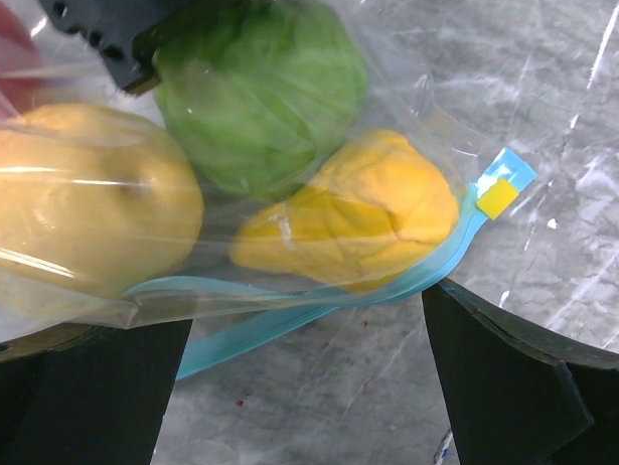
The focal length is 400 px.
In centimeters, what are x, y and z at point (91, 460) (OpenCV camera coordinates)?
(-4.8, 5.0, 8.7)

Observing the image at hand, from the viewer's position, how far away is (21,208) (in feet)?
0.418

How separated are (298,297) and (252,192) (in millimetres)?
48

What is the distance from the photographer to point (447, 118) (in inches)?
7.76

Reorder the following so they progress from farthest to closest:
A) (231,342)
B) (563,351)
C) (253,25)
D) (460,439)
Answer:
(231,342), (253,25), (460,439), (563,351)

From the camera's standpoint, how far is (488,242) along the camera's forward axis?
0.194 metres

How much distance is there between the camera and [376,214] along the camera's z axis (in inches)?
5.76

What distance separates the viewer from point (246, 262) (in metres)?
0.167

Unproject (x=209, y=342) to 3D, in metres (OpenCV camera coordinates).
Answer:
(-0.044, 0.049, 0.178)

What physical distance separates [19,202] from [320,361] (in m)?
0.132

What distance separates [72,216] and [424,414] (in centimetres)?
16.8

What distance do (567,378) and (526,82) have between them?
18.9 centimetres

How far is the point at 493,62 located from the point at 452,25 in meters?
0.029

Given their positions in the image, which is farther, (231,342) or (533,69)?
(533,69)

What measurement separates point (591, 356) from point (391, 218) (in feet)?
0.271

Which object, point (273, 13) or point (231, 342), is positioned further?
point (231, 342)

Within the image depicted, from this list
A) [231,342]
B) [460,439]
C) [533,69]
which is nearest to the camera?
[460,439]

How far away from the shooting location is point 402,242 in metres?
0.145

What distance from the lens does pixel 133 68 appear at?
0.097 metres

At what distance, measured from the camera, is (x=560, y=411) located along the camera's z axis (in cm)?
6.2

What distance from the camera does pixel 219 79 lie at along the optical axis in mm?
141

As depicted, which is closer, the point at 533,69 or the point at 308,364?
the point at 308,364

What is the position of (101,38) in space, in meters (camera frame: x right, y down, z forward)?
(-0.050, -0.046, 0.095)
